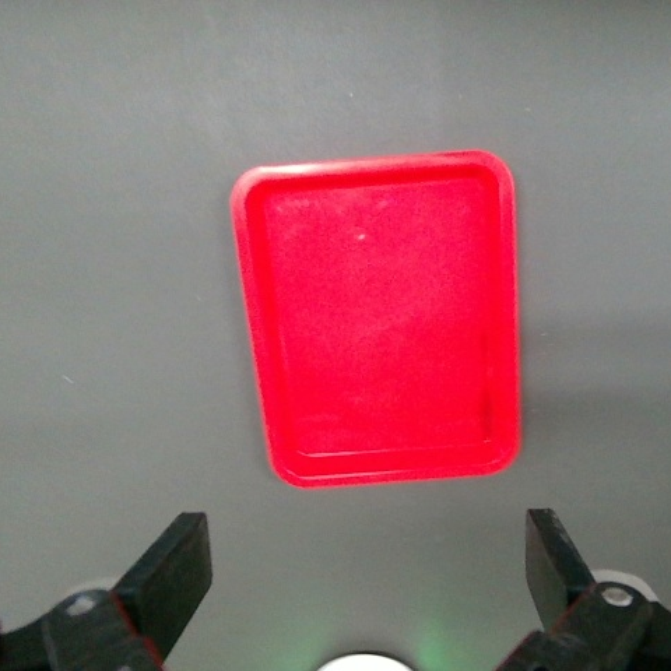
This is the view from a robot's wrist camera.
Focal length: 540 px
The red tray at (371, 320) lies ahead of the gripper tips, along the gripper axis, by 16.1 inches.
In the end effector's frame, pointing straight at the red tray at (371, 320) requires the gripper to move up.
